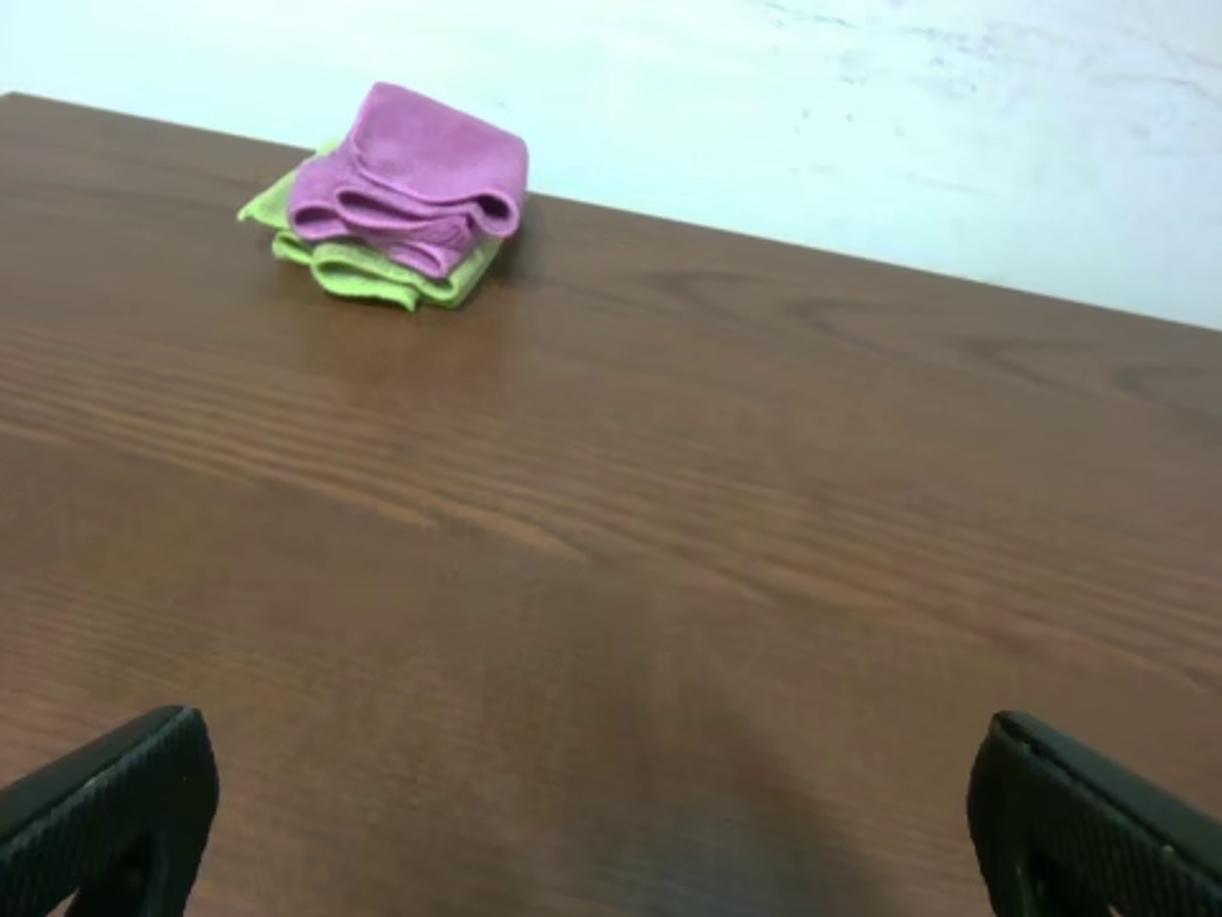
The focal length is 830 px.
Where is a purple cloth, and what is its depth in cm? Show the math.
Pixel: (413, 189)
Edges: (327, 155), (517, 212)
Span in the image = sqrt((517 - 327)^2 + (212 - 155)^2) = 198 px
Actual span: about 10.5 cm
Depth = focal length * actual span / span in the image = 830 * 10.5 / 198 = 44.0 cm
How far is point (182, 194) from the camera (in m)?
0.530
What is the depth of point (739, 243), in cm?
58.4
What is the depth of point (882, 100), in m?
0.553
